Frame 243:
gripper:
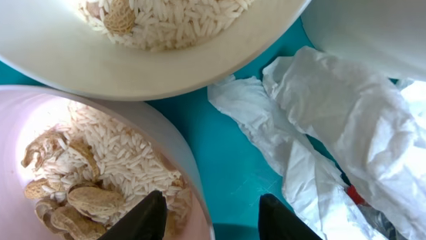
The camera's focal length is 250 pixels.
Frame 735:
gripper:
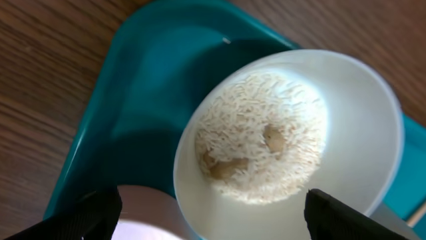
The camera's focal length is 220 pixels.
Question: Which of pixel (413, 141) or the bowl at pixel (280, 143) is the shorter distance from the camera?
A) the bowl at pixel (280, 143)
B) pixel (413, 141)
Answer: A

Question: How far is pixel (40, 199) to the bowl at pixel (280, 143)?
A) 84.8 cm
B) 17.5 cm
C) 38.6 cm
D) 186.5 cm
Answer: B

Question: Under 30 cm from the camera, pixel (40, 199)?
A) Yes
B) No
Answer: A

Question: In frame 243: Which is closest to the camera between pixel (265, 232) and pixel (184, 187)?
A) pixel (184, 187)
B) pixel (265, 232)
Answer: B

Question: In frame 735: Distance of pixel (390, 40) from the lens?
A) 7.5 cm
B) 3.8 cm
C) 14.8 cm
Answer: C

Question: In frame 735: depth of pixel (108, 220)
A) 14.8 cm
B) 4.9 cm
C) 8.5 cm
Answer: C

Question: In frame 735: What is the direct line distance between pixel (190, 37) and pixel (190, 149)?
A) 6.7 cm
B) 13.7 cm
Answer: A

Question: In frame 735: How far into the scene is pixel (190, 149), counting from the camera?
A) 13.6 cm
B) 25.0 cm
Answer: A

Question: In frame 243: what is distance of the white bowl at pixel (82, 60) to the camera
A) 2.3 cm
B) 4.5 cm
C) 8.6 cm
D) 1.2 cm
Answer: C

